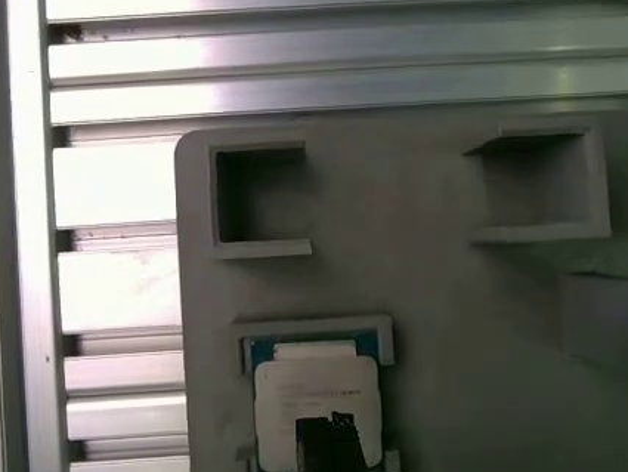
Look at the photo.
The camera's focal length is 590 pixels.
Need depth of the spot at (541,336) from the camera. 22.4 cm.
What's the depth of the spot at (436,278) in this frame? 22.2 cm.
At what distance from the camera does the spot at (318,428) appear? 15.1 cm.
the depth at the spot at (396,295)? 22.1 cm.
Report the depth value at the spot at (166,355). 22.3 cm.
